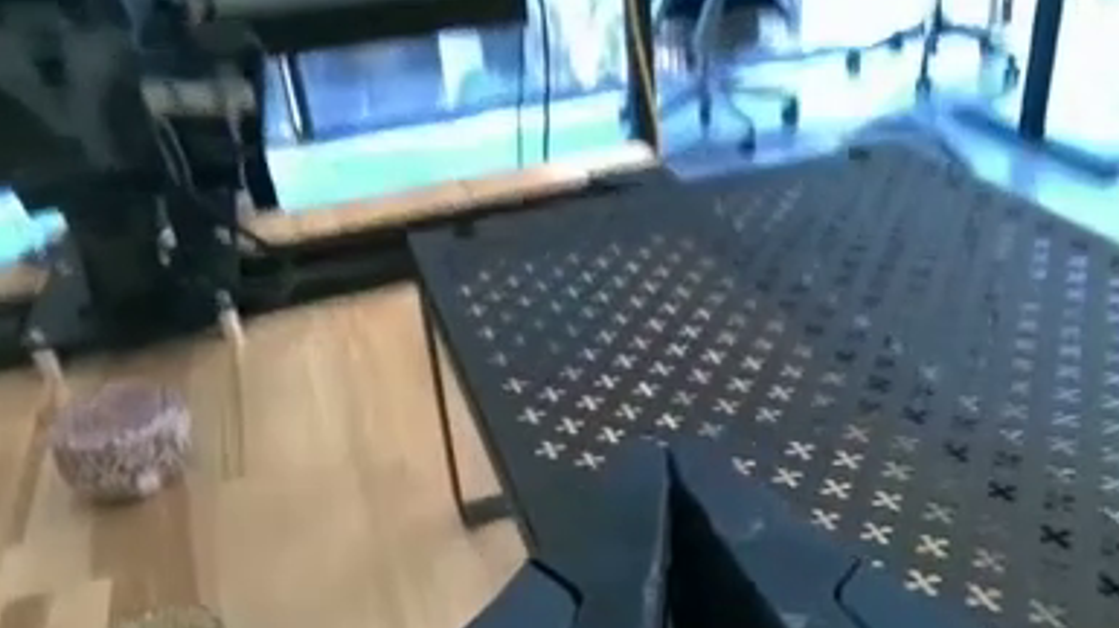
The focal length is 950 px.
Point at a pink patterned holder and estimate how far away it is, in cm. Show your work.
Position in the image: (120, 428)
Opposite edges: (99, 393), (149, 491)
Size in pixels = √((149 - 99)² + (491 - 393)²) = 110 px
Actual size ≈ 5.5 cm
Distance from the camera = focal length · actual size / size in pixels = 950 · 5.5 / 110 = 47.5 cm
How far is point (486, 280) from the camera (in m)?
0.321
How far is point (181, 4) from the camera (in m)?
0.436
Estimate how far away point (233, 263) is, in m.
0.609
